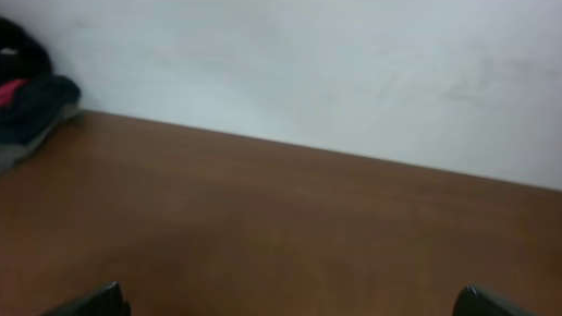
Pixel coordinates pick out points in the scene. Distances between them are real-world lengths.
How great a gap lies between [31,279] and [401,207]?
0.471 meters

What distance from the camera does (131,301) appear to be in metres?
0.367

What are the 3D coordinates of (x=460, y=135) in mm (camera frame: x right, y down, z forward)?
(288, -36, 560)

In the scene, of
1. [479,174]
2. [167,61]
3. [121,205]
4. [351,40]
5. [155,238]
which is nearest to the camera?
[155,238]

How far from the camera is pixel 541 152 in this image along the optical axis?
1.763 feet

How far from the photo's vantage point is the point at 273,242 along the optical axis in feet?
1.456

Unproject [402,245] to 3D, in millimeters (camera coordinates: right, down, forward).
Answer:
(156, 113, 445)

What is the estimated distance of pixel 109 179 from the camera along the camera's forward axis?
54.5 cm

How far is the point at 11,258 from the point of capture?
1.341 feet

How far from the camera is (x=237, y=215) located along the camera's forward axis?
19.14 inches

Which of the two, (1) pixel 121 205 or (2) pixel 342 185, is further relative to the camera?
(2) pixel 342 185

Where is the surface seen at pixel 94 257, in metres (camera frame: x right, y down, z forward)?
(-0.220, 0.118, 0.415)

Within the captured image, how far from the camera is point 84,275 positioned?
393 mm

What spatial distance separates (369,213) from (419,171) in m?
0.154

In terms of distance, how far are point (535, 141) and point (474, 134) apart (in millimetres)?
88

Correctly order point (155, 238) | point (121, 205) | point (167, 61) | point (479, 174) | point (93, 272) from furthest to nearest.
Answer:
point (167, 61) → point (479, 174) → point (121, 205) → point (155, 238) → point (93, 272)

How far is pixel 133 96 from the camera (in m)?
0.698

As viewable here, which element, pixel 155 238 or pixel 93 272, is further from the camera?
pixel 155 238

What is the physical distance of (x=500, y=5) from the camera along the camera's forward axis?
1.507ft

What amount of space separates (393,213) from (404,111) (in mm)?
172

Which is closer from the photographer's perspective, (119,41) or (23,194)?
(23,194)

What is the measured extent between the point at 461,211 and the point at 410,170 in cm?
11.4

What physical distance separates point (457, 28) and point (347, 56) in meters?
0.156
